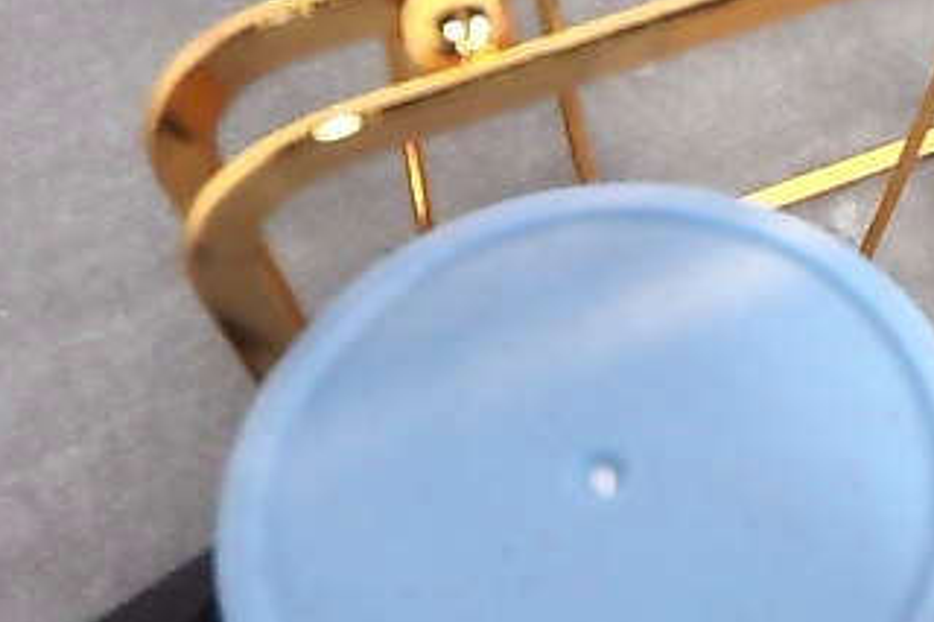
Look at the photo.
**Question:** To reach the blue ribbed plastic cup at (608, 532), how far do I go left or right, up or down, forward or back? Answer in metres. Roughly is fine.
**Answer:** left by 0.00; up by 0.02; back by 0.04

